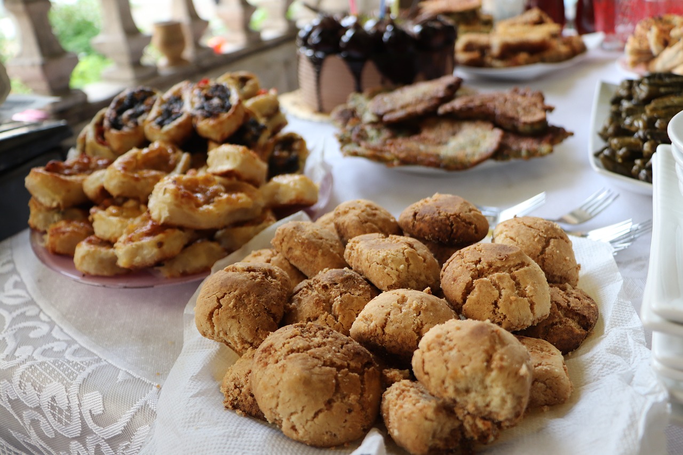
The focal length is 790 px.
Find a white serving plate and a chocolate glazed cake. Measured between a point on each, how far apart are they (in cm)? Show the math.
White serving plate: at (531, 68), depth ≈ 113.4 cm
Chocolate glazed cake: at (370, 56), depth ≈ 100.4 cm
Difference in the image plane ≈ 23.6 cm
Depth difference = 113.4 − 100.4 = 13.0 cm
Total distance = √(difference in the image plane² + depth difference²) = √(23.6² + 13.0²) = 26.9 cm
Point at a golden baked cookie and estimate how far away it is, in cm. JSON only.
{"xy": [316, 384], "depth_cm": 47.3}
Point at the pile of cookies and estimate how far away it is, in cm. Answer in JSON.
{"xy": [399, 325], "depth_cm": 50.1}
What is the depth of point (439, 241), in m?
0.60
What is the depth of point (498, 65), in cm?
115.5
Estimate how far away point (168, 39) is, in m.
1.32
